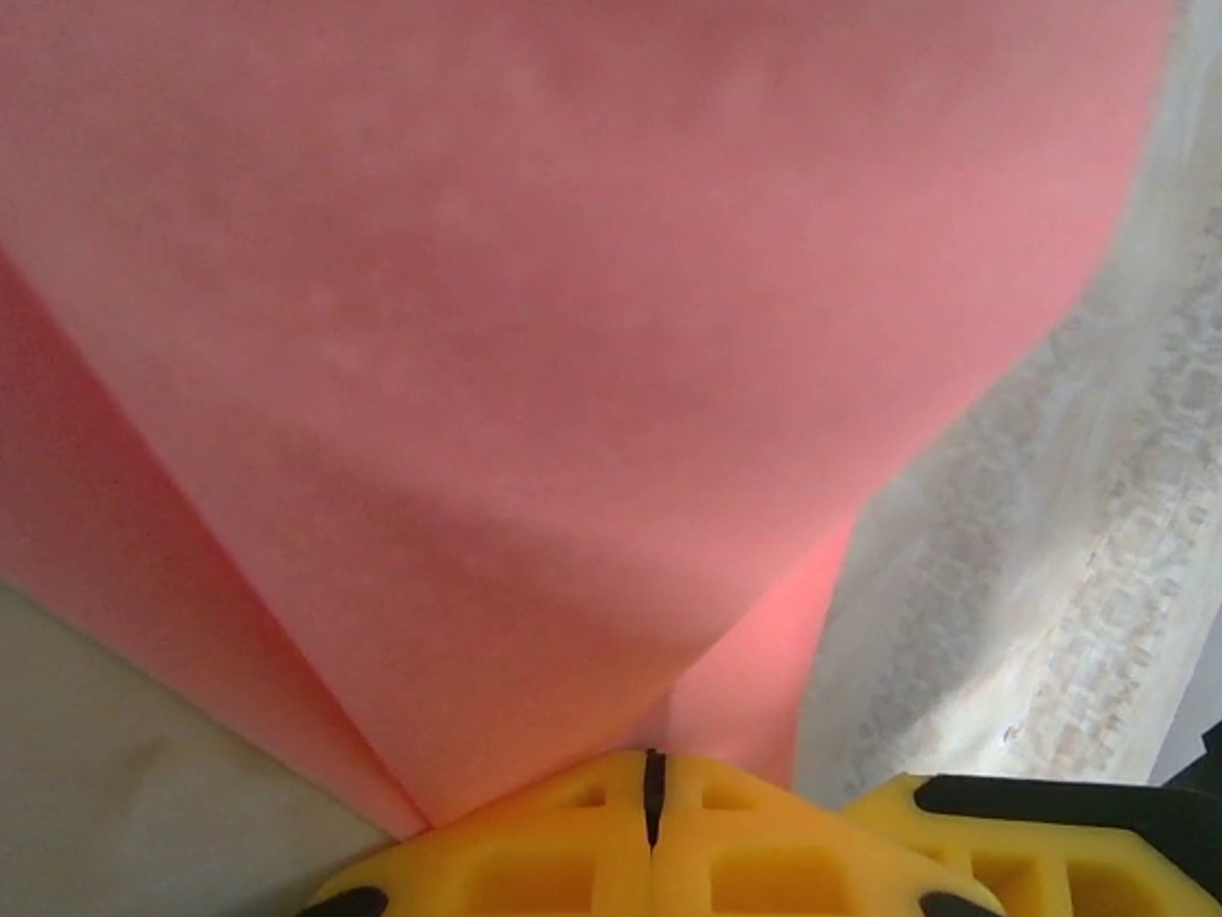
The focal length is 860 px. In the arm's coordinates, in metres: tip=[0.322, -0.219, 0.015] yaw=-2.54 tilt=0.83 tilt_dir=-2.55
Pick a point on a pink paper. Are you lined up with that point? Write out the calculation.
Pink paper: at (524, 298)
Going straight down, the gripper lands at: (631, 784)
Error right in the image ≈ -0.011 m
Error up in the image ≈ 0.057 m
Image right, in the arm's axes = (cos(yaw), sin(yaw)) = (cos(-2.54), sin(-2.54)) = (-0.824, -0.566)
Image up, in the arm's axes = (-sin(yaw), cos(yaw)) = (0.566, -0.824)
Move = error right × image right + error up × image up = -0.011 × (-0.824, -0.566) + 0.057 × (0.566, -0.824) = (0.041, -0.041) m
Goal = tip + move = (0.322, -0.219) + (0.041, -0.041) = (0.363, -0.260) m
Distance to move = √(0.041² + (-0.041)²) = 0.058 m
Lined up (within 0.02 m)? 0.058 ≥ 0.02, so no
